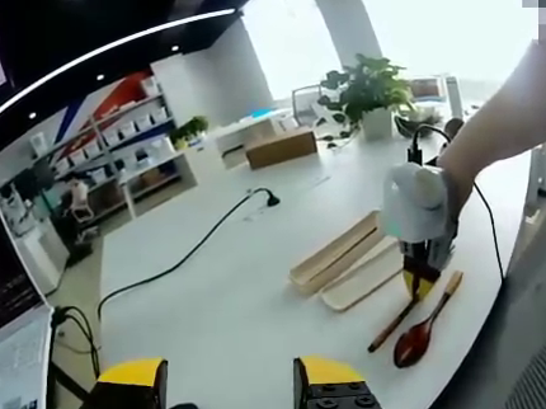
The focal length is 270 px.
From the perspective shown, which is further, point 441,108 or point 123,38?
point 123,38

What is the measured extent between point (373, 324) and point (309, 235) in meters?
0.270

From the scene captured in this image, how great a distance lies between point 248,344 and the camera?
34.1cm

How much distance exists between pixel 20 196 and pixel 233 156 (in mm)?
3570

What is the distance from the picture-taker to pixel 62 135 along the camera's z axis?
3.992 m

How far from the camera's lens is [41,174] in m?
2.982

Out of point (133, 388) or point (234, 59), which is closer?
point (133, 388)

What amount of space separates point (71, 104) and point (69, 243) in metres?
2.810

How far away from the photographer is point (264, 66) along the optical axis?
160.65 inches

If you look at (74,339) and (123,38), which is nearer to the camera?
(74,339)

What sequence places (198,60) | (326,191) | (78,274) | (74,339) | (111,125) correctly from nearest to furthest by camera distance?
(326,191)
(74,339)
(78,274)
(111,125)
(198,60)

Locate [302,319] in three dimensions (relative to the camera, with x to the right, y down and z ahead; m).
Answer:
(0.046, 0.163, 0.360)

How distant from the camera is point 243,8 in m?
3.659

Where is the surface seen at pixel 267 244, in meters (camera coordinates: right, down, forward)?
(-0.012, 0.086, 0.577)

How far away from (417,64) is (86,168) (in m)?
5.504

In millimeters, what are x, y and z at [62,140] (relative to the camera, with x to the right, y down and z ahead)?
(-4057, -1434, 4008)

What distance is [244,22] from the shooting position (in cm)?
383.5

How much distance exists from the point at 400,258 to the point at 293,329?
0.700 feet

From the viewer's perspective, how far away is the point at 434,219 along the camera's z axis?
224 millimetres

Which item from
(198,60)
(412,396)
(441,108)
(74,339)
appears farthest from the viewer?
(198,60)

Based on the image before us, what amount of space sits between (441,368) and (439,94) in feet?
8.239

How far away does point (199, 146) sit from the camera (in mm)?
2938

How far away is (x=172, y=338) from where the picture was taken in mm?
385
